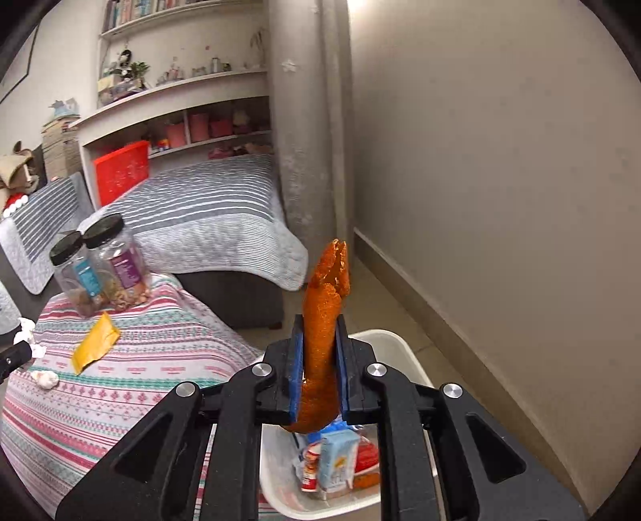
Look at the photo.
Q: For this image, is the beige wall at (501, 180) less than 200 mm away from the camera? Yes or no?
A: No
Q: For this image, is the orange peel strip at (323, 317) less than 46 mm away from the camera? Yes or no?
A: No
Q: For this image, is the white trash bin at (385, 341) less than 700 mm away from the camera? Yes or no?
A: Yes
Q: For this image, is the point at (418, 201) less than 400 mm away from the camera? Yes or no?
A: No
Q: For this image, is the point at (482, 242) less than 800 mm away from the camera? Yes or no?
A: Yes
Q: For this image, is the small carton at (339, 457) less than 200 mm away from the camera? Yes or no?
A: No
